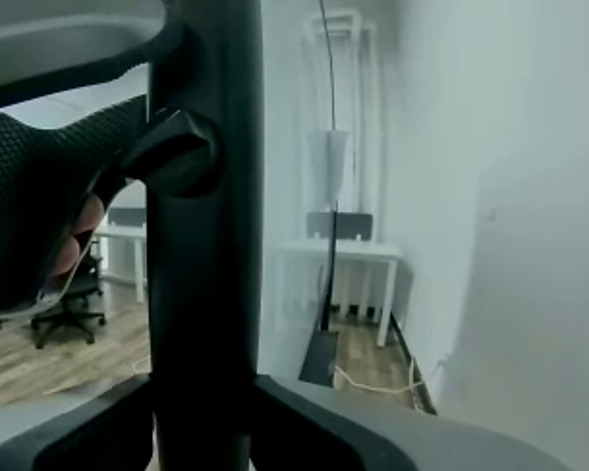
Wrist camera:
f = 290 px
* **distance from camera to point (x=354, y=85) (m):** 2.75
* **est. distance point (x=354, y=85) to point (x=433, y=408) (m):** 2.68
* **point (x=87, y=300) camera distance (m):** 2.46
